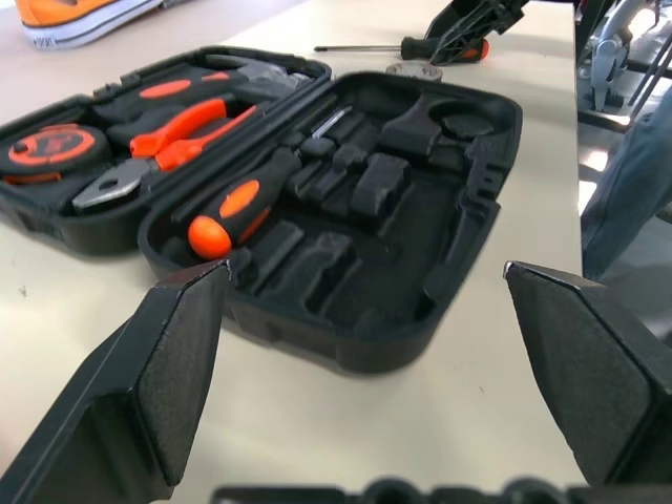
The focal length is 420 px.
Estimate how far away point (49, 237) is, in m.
0.223
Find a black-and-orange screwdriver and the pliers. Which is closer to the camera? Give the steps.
Black-and-orange screwdriver: at (234, 214), depth ≈ 19.6 cm
Pliers: at (164, 149), depth ≈ 24.0 cm
Depths: 19.6 < 24.0
Answer: black-and-orange screwdriver
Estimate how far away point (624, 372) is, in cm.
6.3
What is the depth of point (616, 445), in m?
0.064
